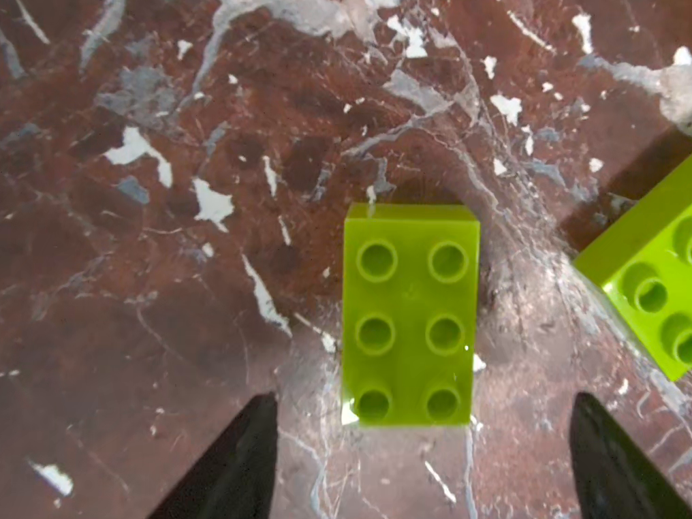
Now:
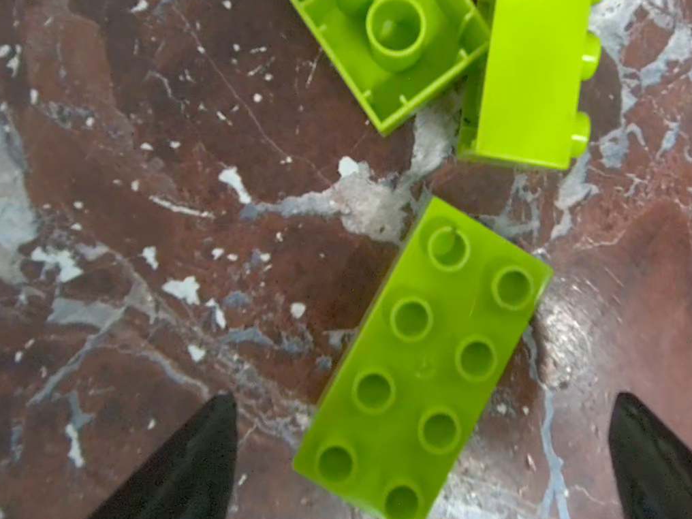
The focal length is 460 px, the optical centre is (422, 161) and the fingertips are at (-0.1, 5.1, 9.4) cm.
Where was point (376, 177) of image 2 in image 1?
out of view
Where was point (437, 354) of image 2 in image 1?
out of view
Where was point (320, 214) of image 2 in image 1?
[644, 89]
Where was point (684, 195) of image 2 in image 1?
out of view
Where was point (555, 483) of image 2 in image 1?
out of view
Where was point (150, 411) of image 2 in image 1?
[443, 202]
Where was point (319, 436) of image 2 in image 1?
[647, 270]
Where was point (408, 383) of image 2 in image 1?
out of view
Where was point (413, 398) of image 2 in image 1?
out of view
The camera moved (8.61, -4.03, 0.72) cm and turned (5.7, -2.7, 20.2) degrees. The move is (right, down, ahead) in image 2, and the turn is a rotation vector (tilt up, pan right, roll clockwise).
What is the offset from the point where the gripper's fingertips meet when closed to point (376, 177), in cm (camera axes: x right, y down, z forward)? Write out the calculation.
Same point in image 1: out of view, so can't triangulate
Depth by eye ≈ 12.0 cm
Right of the camera = (x - centre x) * depth / focal length = (376 - 422) * 12.0 / 460 = -1.2 cm
Down from the camera = (y - centre y) * depth / focal length = (177 - 161) * 12.0 / 460 = 0.4 cm
From the fingertips = (right, down, depth) - fingertips = (-1.2, 0.4, 12.0) - (-0.1, 5.1, 9.4) = (-1.1, -4.7, 2.6) cm
If I closed now, would that point be between the fingertips? no
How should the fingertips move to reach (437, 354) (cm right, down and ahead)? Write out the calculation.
Same point in image 1: out of view, so can't triangulate
Depth by eye ≈ 10.0 cm
Right of the camera ≈ 0.3 cm
Down from the camera ≈ 3.9 cm
From the fingertips = (right, down, depth) - fingertips = (0.3, 3.9, 10.0) - (-0.1, 5.1, 9.4) = (0.4, -1.2, 0.6) cm
If I closed now, would that point be between the fingertips? maybe
